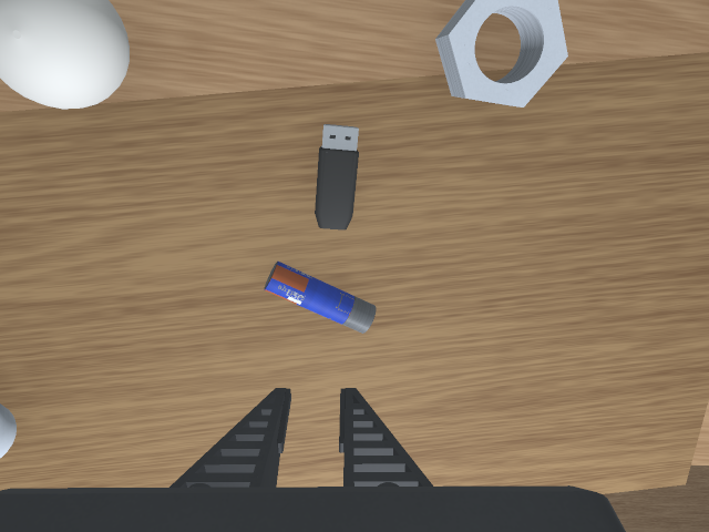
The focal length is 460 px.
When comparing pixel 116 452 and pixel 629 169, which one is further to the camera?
pixel 116 452

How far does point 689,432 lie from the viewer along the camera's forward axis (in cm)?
26.5

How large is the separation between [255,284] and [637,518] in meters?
1.692

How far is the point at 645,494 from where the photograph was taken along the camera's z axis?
1373 mm

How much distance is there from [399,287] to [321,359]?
0.054m

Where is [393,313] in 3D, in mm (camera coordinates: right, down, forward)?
(19, 23, 222)

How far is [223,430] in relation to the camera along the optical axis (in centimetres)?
24.2

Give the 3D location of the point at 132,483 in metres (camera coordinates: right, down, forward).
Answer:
(-0.122, 0.120, 0.252)

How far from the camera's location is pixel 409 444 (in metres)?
0.255

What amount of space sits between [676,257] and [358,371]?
16.4 centimetres

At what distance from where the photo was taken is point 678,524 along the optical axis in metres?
1.435

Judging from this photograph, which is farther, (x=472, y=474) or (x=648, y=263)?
(x=472, y=474)

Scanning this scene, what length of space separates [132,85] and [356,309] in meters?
0.127

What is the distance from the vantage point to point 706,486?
137.6 centimetres

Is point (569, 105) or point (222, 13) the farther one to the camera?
point (569, 105)

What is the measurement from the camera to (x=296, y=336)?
0.223m

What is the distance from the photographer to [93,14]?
139 mm
